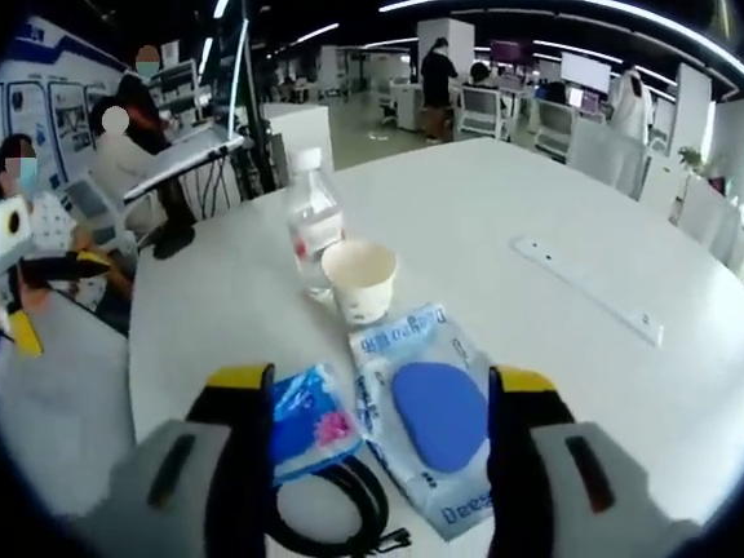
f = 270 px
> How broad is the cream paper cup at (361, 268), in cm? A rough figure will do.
5 centimetres
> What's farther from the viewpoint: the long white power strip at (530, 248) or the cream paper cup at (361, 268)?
the long white power strip
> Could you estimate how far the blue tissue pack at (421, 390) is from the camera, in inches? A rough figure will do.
8 inches
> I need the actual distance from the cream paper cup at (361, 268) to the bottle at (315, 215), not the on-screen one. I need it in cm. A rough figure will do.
7 centimetres
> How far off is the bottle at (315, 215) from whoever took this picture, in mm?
248 millimetres
